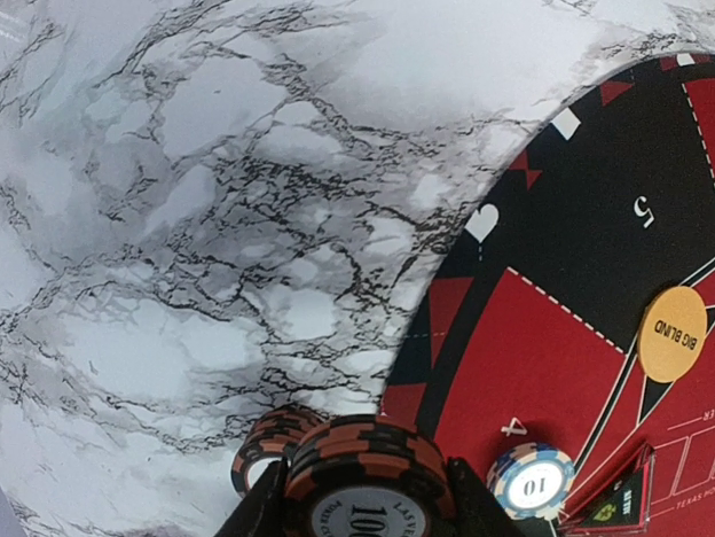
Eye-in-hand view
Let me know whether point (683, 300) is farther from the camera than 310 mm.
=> no
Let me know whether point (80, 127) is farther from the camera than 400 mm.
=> no
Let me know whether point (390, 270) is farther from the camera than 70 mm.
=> yes
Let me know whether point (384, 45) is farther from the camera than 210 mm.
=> no
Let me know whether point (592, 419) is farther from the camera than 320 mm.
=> no
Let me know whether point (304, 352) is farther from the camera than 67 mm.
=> yes
